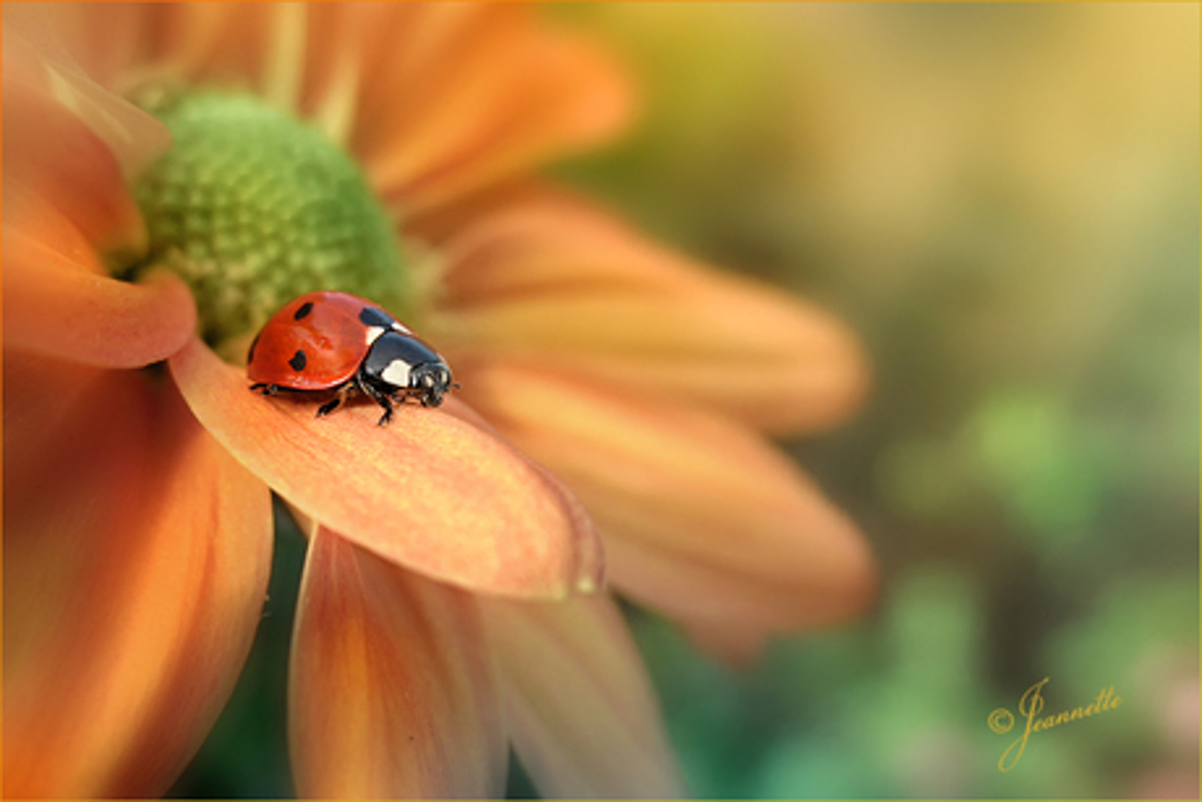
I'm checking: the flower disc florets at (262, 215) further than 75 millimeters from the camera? no
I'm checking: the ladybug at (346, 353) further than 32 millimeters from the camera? yes
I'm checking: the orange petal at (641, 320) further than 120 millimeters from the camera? no
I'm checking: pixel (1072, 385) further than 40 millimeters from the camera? yes
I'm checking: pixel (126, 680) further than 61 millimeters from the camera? no
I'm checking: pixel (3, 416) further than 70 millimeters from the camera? no
